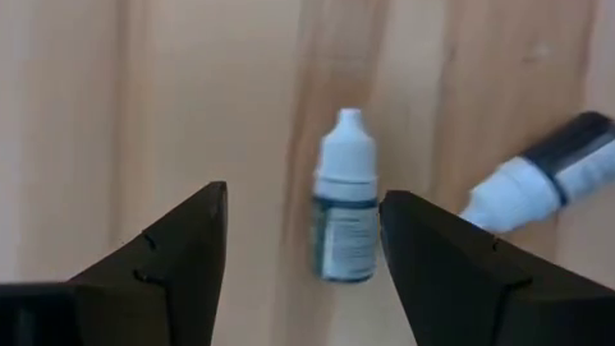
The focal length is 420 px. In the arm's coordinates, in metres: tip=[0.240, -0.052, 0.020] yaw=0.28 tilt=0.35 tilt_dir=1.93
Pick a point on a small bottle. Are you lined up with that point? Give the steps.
Small bottle: pixel (347, 201)
Where the gripper would land: (307, 196)
Offset right in the image ≈ 0.011 m
Offset up in the image ≈ 0.000 m
Image right, in the arm's axes = (cos(yaw), sin(yaw)) = (cos(0.28), sin(0.28)) = (0.961, 0.276)
Image up, in the arm's axes = (-sin(yaw), cos(yaw)) = (-0.276, 0.961)
Move = offset right × image right + offset up × image up = 0.011 × (0.961, 0.276) + 0.000 × (-0.276, 0.961) = (0.011, 0.003) m
New position = tip + move = (0.240, -0.052) + (0.011, 0.003) = (0.251, -0.049) m
Distance to move = √(0.011² + 0.003²) = 0.011 m
Lined up (within 0.02 m)? 0.011 < 0.02, so yes
